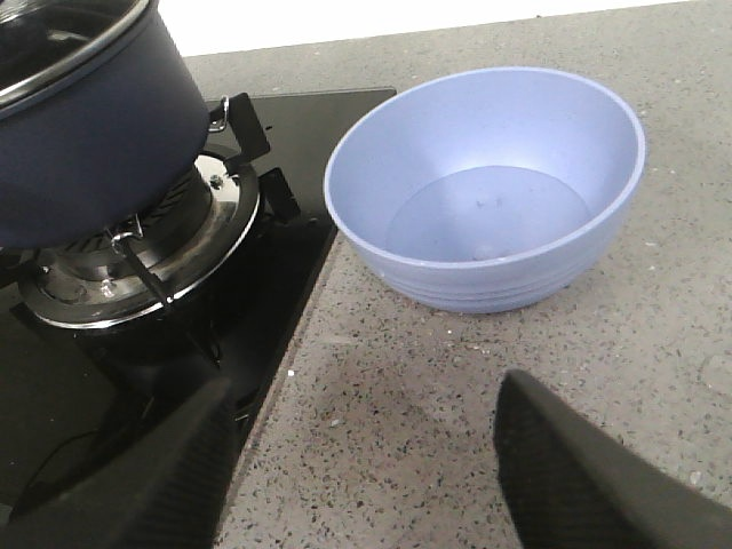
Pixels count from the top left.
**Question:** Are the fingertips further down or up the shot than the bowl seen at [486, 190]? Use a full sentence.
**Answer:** In the shot, the fingertips appear further down.

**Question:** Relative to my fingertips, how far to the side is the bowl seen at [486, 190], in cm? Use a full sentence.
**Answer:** Relative to the jaws, the side-to-side position of the bowl is 7.1 centimeters to the right.

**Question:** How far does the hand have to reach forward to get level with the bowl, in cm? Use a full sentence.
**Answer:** Looking down the gripper's axis, the fingertips are behind the bowl by 22.4 centimeters.

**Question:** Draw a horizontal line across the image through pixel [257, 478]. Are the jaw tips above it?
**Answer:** Yes.

